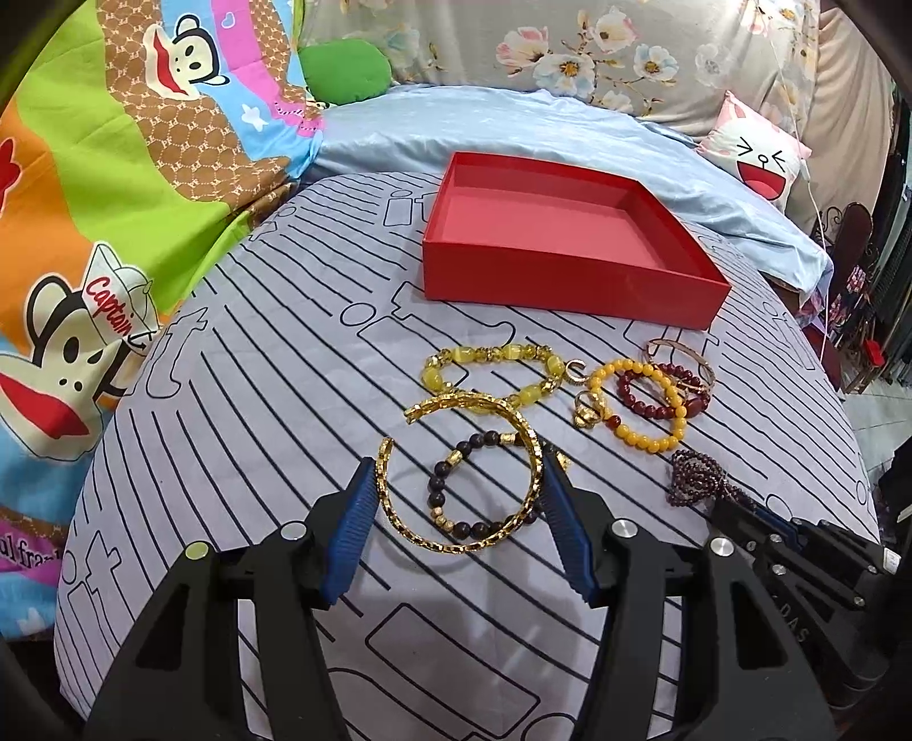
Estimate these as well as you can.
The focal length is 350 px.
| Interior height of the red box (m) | 0.049 |
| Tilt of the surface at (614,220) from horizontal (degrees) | 1 |
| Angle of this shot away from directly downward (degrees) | 39 |
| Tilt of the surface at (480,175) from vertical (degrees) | 6 |
